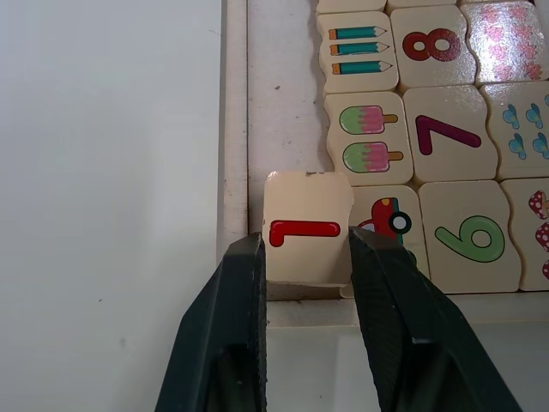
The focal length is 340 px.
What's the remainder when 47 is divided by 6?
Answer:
The remainder is 5.
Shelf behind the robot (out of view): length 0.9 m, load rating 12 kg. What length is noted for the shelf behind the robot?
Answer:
0.9 m
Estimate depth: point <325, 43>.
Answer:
~12.8cm.
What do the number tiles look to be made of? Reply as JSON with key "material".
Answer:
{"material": "painted wood"}
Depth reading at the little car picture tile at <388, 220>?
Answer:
~11.0cm.
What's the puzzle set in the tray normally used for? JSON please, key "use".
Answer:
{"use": "teaching children to count and match numbers with pictures"}
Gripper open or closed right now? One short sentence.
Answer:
The gripper is partly open, with its fingers on either side of a tile.
